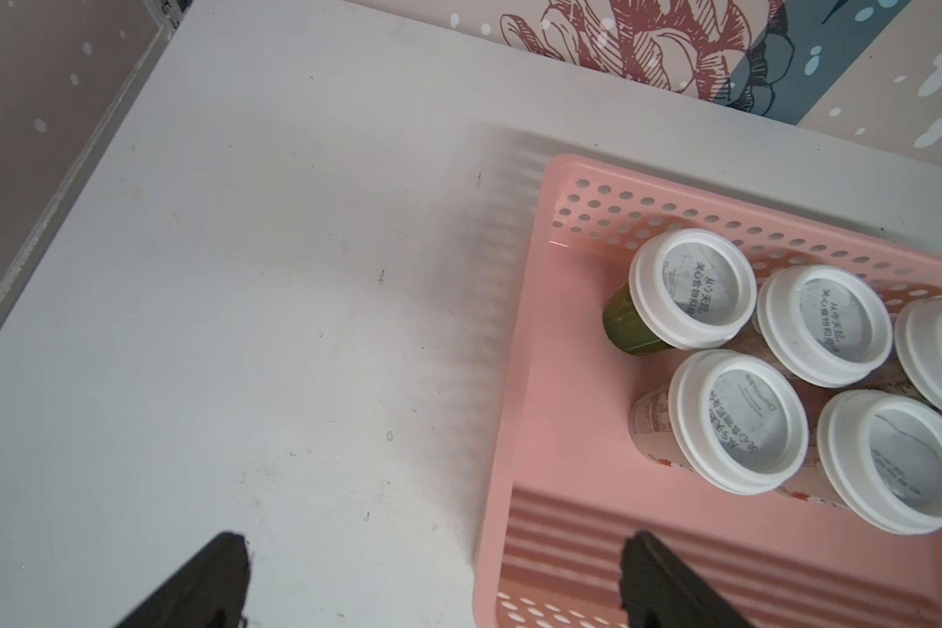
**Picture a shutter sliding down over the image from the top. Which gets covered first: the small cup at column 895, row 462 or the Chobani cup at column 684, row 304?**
The Chobani cup

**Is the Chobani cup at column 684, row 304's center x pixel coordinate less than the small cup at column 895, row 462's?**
Yes

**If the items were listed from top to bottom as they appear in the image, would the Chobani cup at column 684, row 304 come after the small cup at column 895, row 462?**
No

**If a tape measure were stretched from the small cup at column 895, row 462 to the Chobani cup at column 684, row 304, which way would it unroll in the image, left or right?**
Left

